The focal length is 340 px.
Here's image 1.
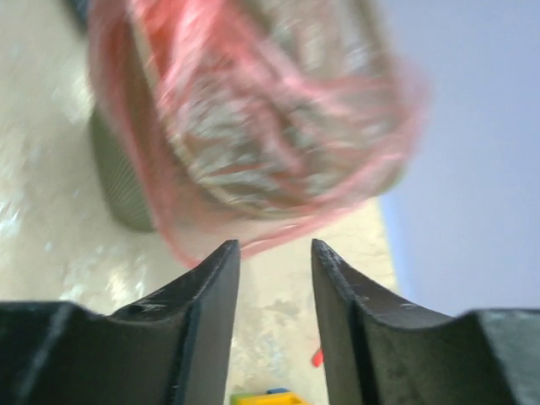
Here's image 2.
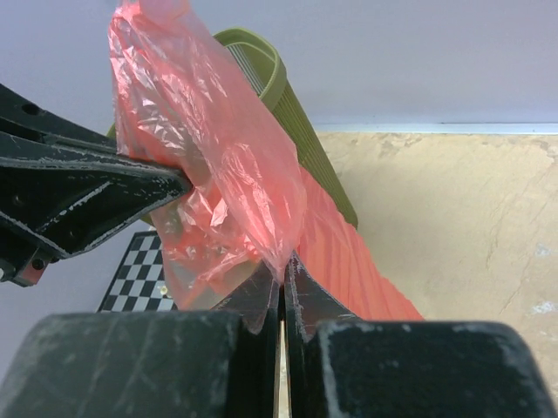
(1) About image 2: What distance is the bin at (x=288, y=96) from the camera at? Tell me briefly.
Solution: It's 35.0 cm away.
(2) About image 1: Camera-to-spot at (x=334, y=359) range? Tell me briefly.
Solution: The spot at (x=334, y=359) sits about 9.1 cm away.
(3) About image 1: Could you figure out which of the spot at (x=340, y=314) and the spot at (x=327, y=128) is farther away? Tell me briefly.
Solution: The spot at (x=327, y=128) is more distant.
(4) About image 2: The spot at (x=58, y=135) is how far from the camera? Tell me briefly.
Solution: Somewhere near 16.3 cm.
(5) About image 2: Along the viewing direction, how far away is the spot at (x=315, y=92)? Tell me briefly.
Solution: 68.1 cm.
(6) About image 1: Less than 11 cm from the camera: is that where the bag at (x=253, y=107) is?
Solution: no
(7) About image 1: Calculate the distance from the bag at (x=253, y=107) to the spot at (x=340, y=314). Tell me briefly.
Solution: I'd say 17.6 cm.
